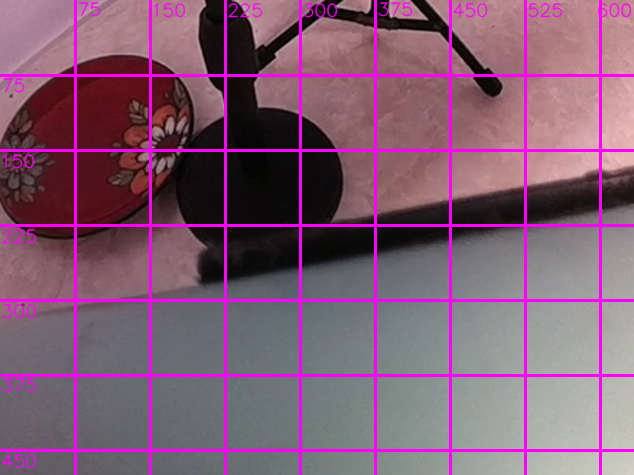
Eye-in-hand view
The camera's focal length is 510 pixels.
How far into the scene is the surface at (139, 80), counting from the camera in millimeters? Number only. 365
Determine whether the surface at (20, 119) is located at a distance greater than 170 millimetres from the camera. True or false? True
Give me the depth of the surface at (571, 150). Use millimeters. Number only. 345
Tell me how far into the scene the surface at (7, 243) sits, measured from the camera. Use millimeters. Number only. 326
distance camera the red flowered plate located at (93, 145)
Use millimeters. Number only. 349
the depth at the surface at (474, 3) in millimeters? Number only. 411
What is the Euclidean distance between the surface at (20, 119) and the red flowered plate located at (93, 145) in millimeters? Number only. 73
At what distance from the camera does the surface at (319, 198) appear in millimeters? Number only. 320
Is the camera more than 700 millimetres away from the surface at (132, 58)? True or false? False
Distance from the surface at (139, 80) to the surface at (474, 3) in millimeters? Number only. 295
